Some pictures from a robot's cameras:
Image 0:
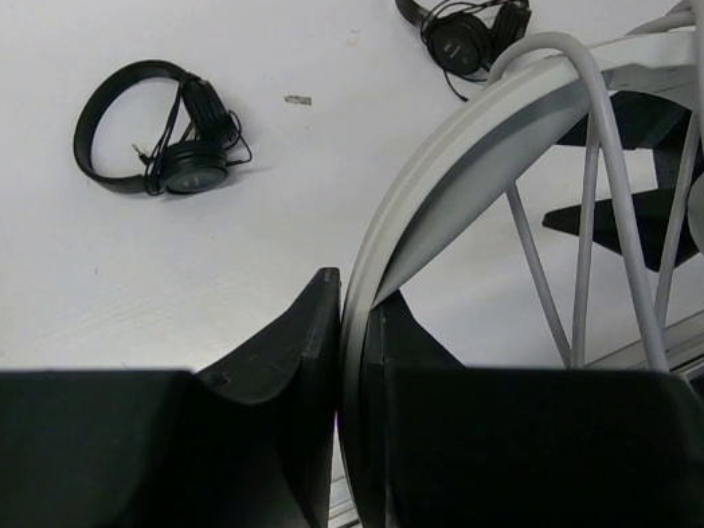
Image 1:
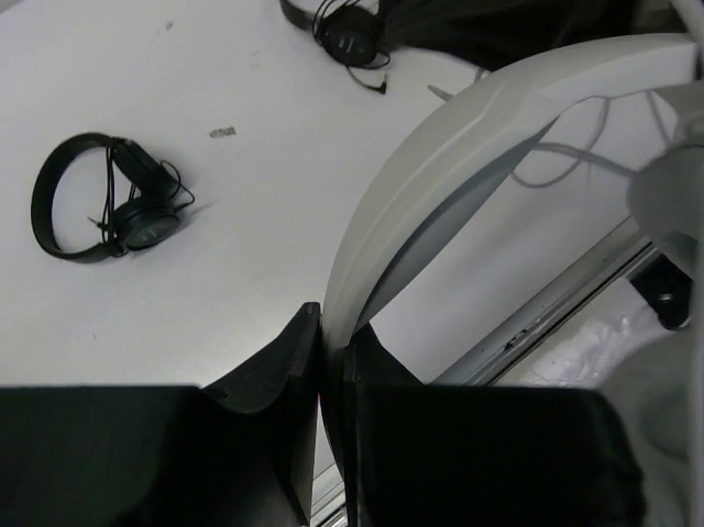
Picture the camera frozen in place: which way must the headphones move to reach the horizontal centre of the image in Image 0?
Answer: left
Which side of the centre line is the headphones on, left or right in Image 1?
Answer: left
